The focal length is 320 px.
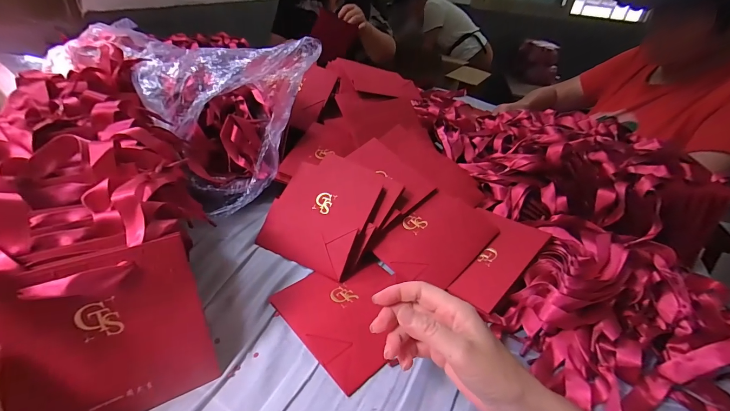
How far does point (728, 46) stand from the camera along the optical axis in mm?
600

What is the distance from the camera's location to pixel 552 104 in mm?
962

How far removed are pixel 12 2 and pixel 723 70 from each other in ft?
4.817

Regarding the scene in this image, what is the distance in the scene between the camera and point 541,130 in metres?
0.544

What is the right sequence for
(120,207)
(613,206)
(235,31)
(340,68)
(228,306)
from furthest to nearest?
(235,31), (340,68), (613,206), (228,306), (120,207)

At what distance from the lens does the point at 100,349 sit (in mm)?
259

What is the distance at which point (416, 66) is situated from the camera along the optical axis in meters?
1.414

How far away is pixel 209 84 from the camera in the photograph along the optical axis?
45.0 centimetres

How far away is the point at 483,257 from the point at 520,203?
11.3 cm

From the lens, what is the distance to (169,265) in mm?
273

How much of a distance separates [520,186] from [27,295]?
53.3 cm

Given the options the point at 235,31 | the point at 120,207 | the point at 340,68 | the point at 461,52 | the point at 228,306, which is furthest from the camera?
the point at 461,52

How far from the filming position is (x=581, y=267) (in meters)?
0.369

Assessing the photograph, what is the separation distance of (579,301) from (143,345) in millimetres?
419

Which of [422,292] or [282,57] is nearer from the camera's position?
[422,292]

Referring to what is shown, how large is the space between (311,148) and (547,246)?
1.255 feet

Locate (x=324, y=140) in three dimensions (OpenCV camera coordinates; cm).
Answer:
(-6.9, -11.3, 56.0)

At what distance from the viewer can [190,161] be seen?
47.3 cm

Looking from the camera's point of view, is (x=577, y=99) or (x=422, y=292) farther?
(x=577, y=99)

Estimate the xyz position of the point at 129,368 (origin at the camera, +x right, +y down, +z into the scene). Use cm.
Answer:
(-19.4, 13.5, 26.7)

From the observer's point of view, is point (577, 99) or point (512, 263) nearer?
point (512, 263)

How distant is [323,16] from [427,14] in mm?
1485

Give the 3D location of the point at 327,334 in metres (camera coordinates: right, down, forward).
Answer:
(-0.040, 0.135, 0.337)
